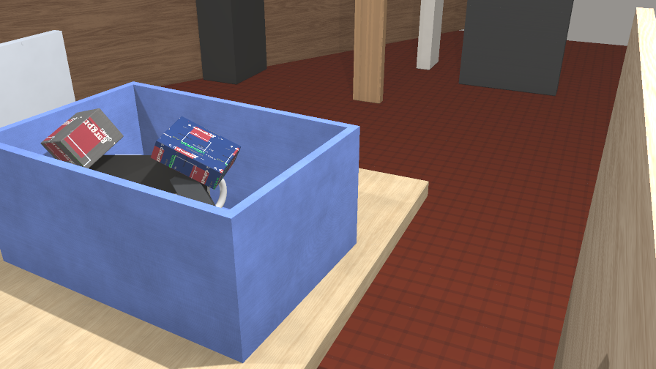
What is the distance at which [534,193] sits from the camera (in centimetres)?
236.8

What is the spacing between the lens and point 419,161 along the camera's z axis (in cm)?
264.1

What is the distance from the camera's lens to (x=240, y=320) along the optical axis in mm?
582

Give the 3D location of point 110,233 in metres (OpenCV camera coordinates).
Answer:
(-0.230, 0.051, 0.628)

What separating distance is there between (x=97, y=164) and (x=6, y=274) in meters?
0.180

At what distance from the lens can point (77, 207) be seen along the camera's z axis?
639 millimetres

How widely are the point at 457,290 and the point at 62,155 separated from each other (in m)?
1.343

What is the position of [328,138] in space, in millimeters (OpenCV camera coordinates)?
(0, -59, 749)

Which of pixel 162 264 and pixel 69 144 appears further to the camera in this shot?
pixel 69 144

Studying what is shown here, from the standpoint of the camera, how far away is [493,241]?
204.6 centimetres

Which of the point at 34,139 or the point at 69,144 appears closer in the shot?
the point at 69,144

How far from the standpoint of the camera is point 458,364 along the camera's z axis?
152.4 cm

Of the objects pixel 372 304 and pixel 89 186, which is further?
pixel 372 304

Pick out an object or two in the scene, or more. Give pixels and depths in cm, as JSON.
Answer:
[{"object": "box", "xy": [195, 152], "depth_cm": 69.6}]

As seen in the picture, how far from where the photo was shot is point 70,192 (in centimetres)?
63.4

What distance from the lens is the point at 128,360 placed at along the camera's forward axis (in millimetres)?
609

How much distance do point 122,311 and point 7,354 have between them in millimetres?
120

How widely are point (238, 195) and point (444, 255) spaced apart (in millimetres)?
1240
